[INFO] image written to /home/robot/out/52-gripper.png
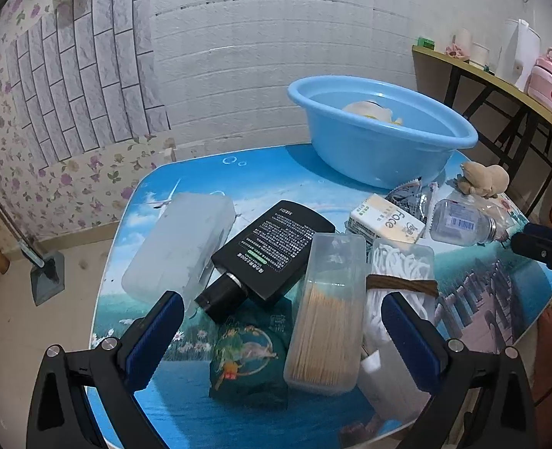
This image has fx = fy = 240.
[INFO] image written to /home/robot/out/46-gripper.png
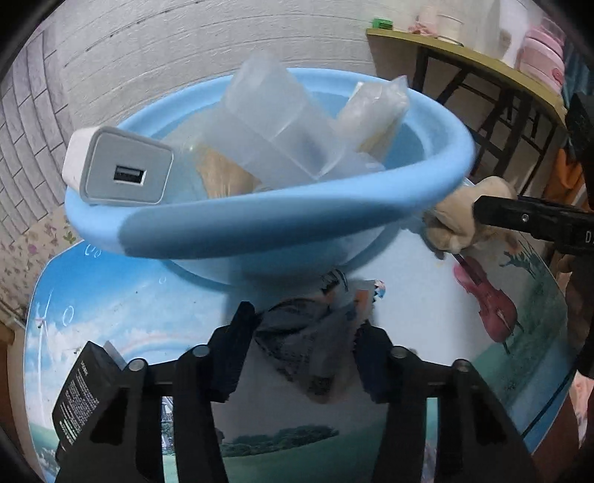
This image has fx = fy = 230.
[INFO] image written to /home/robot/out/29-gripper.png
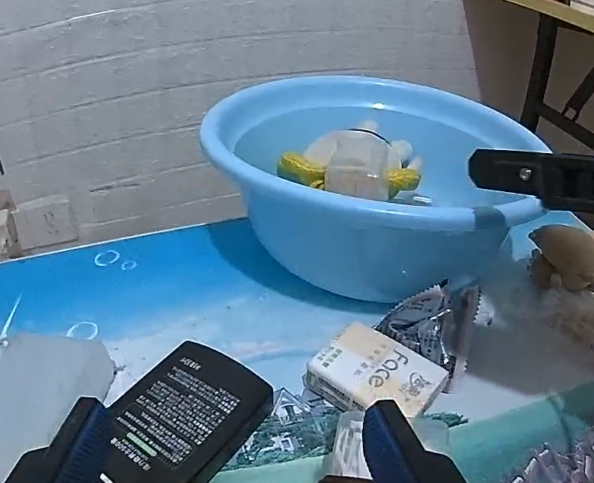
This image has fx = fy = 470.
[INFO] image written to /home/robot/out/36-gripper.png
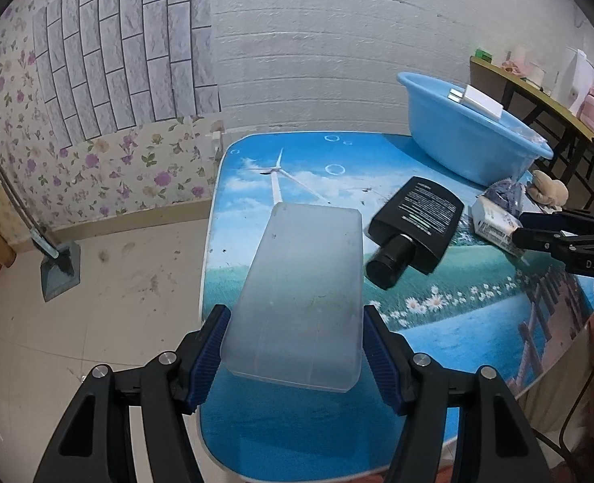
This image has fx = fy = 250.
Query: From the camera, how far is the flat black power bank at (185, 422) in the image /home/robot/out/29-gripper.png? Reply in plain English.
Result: Depth: 7.8 in.
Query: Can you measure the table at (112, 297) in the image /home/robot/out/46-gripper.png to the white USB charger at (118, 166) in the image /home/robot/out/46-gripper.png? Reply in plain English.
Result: Straight line: 5.6 in.
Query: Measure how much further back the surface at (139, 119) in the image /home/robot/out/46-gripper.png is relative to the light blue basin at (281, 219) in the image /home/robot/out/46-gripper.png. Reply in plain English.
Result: Approximately 3.9 in.
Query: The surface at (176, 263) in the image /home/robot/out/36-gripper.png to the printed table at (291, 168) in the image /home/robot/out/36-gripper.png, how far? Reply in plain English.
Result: About 28.3 in.
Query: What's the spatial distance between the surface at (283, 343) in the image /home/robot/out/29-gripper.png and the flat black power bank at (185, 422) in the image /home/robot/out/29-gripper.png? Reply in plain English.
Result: Approximately 3.5 in.
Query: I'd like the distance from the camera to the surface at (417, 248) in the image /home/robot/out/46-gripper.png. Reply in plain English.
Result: 6.1 in.
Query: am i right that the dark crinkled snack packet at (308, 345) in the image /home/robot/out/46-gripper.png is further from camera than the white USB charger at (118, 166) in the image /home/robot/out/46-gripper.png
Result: Yes
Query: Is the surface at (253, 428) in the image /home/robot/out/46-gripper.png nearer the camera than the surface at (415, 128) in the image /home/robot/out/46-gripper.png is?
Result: Yes
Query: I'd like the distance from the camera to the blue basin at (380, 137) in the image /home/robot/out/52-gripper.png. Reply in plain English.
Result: Roughly 7.5 in.
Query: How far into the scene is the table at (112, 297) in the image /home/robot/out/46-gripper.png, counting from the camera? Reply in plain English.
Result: 5.3 in or so.
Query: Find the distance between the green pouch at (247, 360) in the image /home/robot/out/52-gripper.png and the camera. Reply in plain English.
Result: It's about 4.9 in away.
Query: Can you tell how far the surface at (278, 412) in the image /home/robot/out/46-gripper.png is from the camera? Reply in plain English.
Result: It's roughly 3.6 in from the lens.
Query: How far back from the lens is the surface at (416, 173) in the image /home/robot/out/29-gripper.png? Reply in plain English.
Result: It's 14.0 in away.
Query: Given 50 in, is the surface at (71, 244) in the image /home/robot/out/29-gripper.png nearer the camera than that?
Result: Yes
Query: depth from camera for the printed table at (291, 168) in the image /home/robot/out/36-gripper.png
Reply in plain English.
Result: Somewhere near 9.8 in.
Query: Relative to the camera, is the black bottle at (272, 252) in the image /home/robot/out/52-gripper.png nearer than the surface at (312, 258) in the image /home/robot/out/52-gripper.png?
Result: No
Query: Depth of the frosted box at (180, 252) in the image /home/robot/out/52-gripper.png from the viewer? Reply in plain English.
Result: Around 6.6 in.
